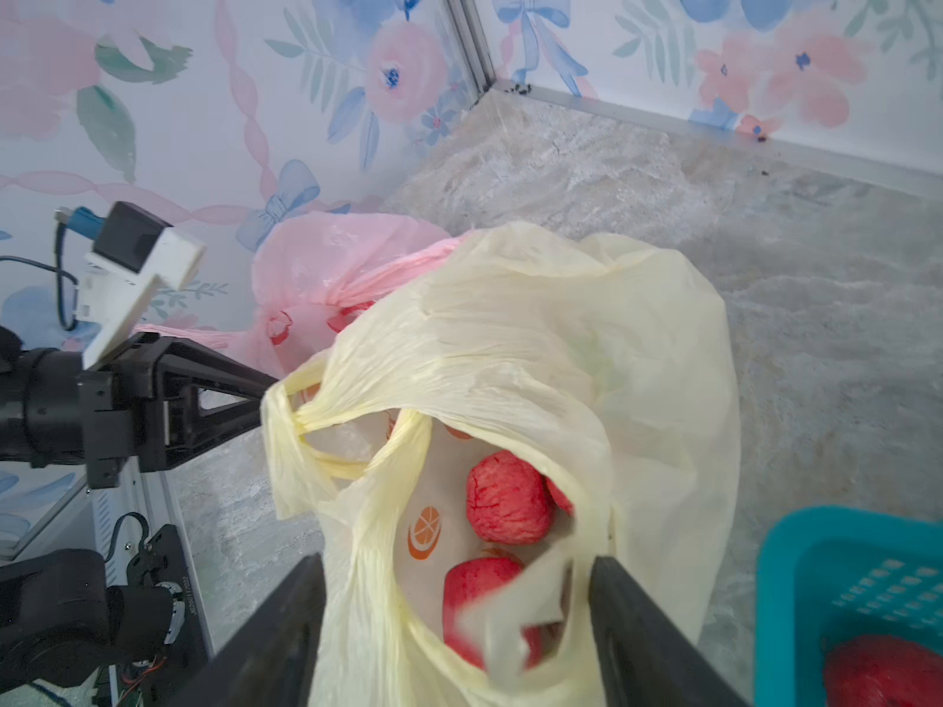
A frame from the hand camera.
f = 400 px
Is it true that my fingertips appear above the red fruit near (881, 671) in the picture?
Yes
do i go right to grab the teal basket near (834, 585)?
Yes
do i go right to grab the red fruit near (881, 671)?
Yes
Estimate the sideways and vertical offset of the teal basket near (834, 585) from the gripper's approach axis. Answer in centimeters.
19.8 centimeters to the right and 11.2 centimeters down
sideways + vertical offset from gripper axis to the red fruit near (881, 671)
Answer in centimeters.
19.9 centimeters to the right and 12.4 centimeters down
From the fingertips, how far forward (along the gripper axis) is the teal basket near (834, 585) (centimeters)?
Roughly 7.8 centimeters
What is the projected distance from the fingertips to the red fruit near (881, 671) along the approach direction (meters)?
Roughly 0.046 meters
